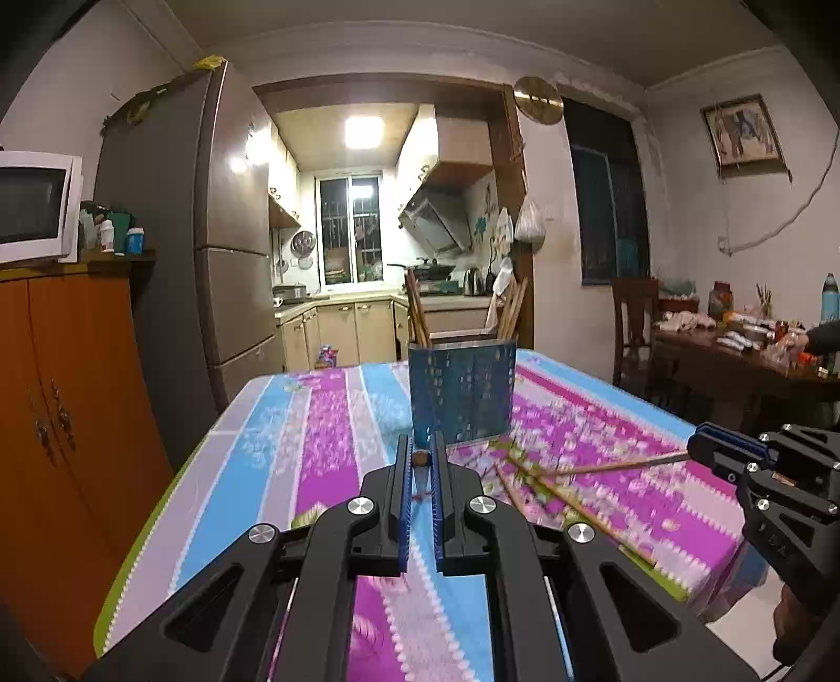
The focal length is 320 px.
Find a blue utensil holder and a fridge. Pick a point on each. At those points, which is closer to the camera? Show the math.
Blue utensil holder: pixel (462, 380), depth: about 40.8 cm
Fridge: pixel (176, 167), depth: about 67.0 cm
Depths: 40.8 < 67.0
Closer: blue utensil holder
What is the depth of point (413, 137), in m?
2.239
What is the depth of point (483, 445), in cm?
43.0
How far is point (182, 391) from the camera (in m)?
0.823
